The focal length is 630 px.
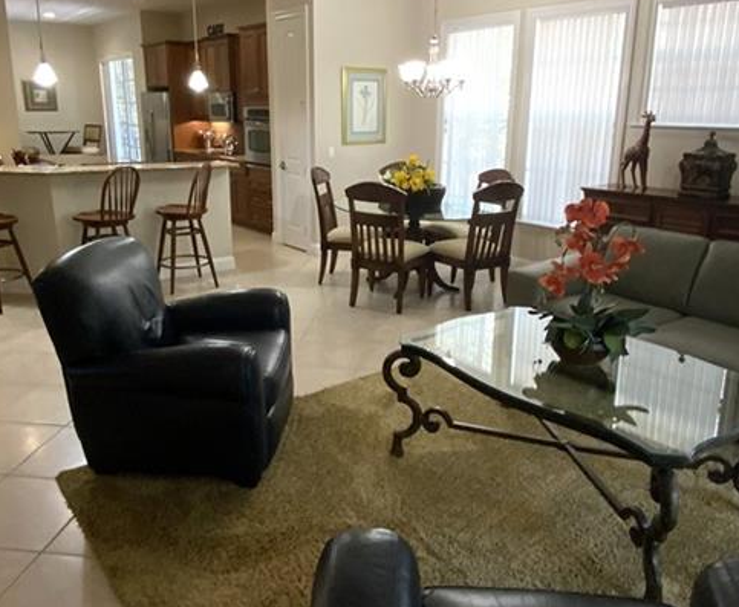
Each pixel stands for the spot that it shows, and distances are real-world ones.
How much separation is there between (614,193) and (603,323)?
2521mm

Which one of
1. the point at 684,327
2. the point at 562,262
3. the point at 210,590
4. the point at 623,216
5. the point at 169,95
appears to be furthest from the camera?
the point at 169,95

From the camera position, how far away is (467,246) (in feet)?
15.1

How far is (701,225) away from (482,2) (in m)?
3.19

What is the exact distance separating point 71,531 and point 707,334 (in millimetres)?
2851

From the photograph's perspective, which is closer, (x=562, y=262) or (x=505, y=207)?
(x=562, y=262)

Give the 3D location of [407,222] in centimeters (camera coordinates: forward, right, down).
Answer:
(515, 35, -68)

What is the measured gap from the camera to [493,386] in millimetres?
2331

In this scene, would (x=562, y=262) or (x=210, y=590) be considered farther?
(x=562, y=262)

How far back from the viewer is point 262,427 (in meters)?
2.50

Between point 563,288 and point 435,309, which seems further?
point 435,309

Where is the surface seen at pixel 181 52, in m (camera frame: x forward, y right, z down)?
(8.84, -2.53, -3.49)

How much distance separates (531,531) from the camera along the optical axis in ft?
7.49

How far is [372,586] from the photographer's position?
1.20m

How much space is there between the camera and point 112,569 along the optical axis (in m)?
2.20

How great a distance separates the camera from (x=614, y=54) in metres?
4.90

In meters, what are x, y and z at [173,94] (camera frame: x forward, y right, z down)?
(8.94, -2.65, -2.94)

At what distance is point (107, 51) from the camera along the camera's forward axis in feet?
35.1

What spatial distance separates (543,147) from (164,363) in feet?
14.1

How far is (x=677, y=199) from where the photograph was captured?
414 cm

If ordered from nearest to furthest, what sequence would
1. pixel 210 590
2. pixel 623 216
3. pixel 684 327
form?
pixel 210 590, pixel 684 327, pixel 623 216

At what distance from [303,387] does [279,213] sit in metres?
4.00

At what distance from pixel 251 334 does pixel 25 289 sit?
3.32 meters
